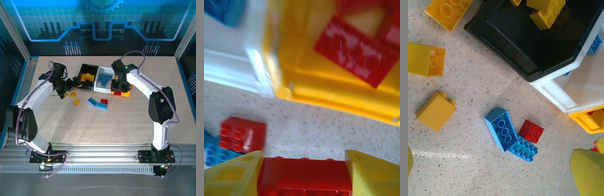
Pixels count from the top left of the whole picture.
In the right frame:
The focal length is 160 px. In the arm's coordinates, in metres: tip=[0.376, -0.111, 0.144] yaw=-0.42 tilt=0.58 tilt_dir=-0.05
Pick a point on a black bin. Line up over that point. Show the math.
Black bin: at (513, 45)
Going straight down, the gripper lands at: (440, 103)
Offset right in the image ≈ 0.082 m
Offset up in the image ≈ 0.067 m
Image right, in the arm's axes = (cos(yaw), sin(yaw)) = (cos(-0.42), sin(-0.42)) = (0.913, -0.408)
Image up, in the arm's axes = (-sin(yaw), cos(yaw)) = (0.408, 0.913)
Move = offset right × image right + offset up × image up = 0.082 × (0.913, -0.408) + 0.067 × (0.408, 0.913) = (0.102, 0.028) m
Goal = tip + move = (0.376, -0.111) + (0.102, 0.028) = (0.478, -0.083) m
Distance to move = √(0.102² + 0.028²) = 0.106 m
Lined up before the move (within 0.02 m)? 0.106 ≥ 0.02, so no
